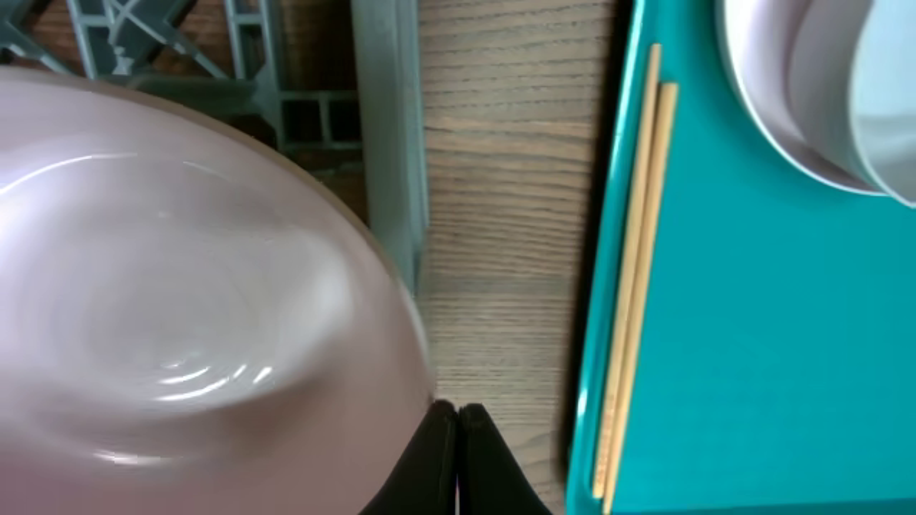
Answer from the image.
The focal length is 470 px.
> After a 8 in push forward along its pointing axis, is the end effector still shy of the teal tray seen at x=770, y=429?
No
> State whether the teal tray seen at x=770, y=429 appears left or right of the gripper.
The answer is right.
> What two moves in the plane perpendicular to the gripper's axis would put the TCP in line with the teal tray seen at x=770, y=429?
Move 7.3 in to the right and 5.4 in down.
